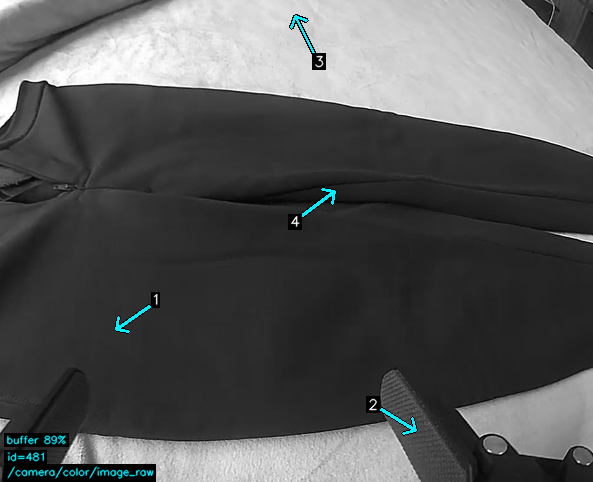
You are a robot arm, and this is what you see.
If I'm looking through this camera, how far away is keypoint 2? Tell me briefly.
From where the picture was taken, keypoint 2 is about 3.4 inches away.
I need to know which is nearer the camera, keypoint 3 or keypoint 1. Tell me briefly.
Looking at keypoint 3 and keypoint 1, the camera sits closer to keypoint 1.
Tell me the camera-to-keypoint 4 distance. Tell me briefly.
Seen from the camera, keypoint 4 lies at a depth of 11.9 inches.
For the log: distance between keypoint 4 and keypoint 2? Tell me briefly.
Keypoint 4 and keypoint 2 are 9.3 inches apart.
